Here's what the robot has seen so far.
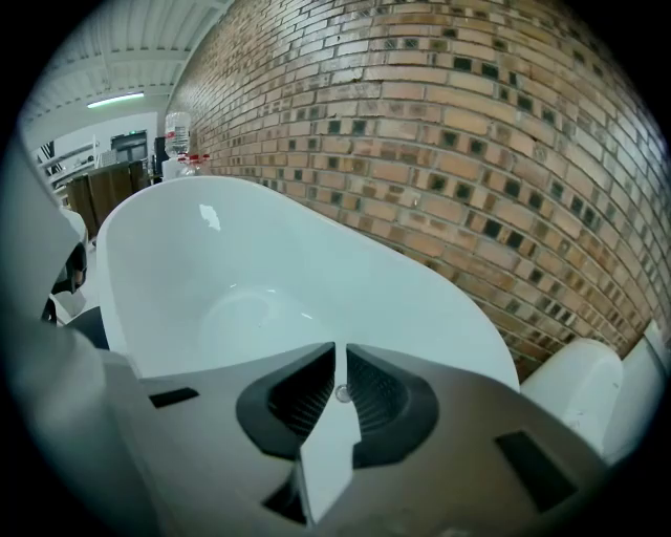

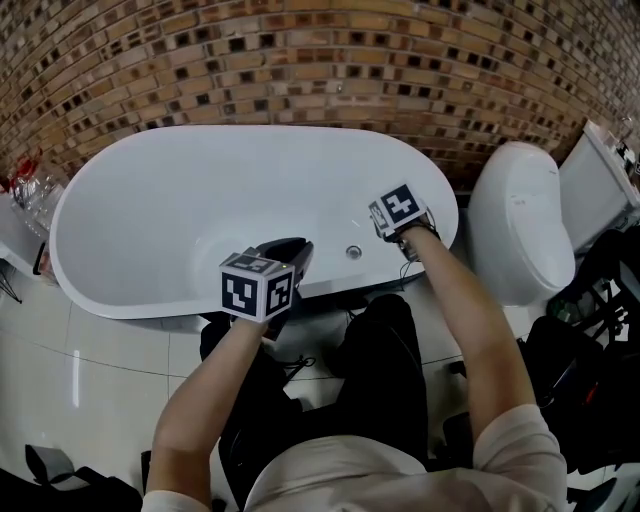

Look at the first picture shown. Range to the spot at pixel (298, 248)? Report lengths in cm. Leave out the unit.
64.0
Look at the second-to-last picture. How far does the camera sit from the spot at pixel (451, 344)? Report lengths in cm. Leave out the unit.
33.1
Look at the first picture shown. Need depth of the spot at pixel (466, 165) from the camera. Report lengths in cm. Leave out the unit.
29.1
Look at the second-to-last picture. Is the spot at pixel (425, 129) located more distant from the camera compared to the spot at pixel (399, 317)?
Nope
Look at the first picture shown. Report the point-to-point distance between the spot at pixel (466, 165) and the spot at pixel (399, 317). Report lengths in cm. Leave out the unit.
47.6
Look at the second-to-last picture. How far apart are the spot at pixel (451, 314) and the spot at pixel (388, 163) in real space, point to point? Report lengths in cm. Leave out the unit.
45.4
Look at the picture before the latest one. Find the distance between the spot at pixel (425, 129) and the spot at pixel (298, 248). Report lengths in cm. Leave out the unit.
58.8
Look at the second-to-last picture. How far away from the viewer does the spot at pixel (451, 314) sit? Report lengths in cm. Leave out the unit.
35.4
